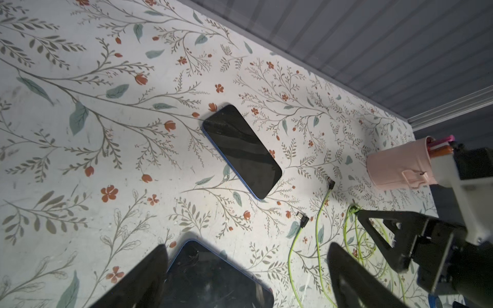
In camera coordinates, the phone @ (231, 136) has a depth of 27.9 centimeters.
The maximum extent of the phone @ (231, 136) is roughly 14.7 centimeters.
